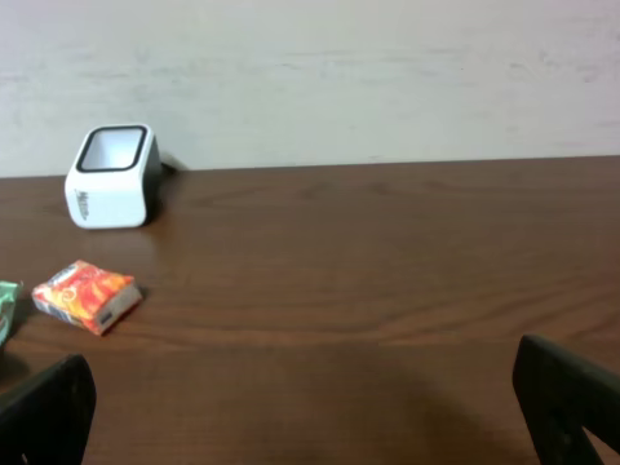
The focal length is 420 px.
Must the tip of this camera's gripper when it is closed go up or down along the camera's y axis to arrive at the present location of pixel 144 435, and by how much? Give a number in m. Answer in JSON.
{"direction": "down", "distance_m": 0.093}

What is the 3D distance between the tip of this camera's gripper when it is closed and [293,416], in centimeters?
19.2

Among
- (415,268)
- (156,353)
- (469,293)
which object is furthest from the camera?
(415,268)

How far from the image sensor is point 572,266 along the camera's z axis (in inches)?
15.60

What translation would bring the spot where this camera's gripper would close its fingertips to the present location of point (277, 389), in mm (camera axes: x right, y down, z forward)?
(-18, 73, 191)

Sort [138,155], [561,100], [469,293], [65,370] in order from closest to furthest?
[65,370] < [469,293] < [138,155] < [561,100]

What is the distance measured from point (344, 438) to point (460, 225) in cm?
28.6

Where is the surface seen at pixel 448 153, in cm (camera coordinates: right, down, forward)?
(19.8, -11.4, 60.8)

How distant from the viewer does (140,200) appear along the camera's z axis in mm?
456

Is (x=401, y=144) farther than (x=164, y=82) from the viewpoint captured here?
Yes

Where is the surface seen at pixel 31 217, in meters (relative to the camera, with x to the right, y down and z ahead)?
(-0.345, -0.018, 0.500)

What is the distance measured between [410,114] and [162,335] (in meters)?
0.429

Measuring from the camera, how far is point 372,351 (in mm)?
314

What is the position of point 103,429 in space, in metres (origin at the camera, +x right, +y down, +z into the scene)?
(-0.132, 0.126, 0.261)

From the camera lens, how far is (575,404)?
77 mm

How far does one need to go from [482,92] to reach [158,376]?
519mm

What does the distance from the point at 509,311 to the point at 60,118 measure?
0.600 m

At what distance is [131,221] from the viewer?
0.466 m

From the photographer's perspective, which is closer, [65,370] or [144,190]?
[65,370]

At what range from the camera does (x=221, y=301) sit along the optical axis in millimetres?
364

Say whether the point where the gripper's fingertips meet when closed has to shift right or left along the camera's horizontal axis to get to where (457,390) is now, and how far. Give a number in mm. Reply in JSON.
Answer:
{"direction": "right", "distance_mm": 103}

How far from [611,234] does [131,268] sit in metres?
0.492

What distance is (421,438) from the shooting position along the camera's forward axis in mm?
255

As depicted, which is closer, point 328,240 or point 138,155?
point 328,240

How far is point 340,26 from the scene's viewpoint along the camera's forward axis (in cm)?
51.6

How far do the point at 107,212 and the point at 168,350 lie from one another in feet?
0.713

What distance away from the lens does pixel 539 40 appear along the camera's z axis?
1.746 ft
